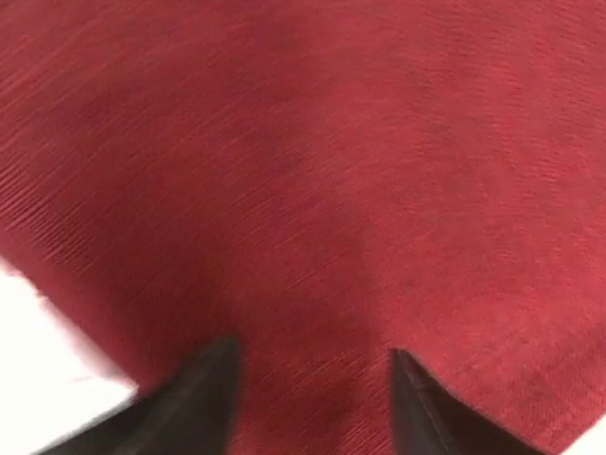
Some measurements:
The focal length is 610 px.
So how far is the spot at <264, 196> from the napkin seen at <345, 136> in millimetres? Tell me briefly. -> About 21 mm, straight-line.
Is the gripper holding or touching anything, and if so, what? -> The gripper's dark fingertips are at or just above a piece of red fabric, but it isn't clear that they are gripping it.
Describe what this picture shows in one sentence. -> A close-up view of red woven fabric over a white surface, with two blurry dark gripper fingertips at the bottom edge.
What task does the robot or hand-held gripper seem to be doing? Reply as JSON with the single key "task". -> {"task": "handling a piece of cloth, perhaps to pick it up or fold it"}
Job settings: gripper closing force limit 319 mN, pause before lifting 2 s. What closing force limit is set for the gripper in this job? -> The gripper's closing force limit is set to 319 mN.
